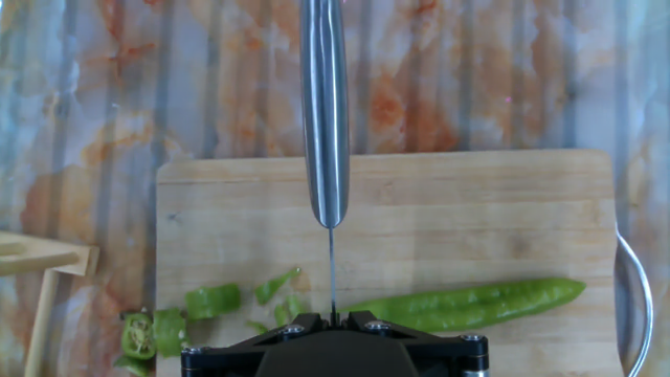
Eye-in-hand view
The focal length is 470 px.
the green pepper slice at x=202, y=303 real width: 21 mm.
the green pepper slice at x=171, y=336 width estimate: 23 mm.
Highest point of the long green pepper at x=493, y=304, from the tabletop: 41 mm.
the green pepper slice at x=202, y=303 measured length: 37 mm.
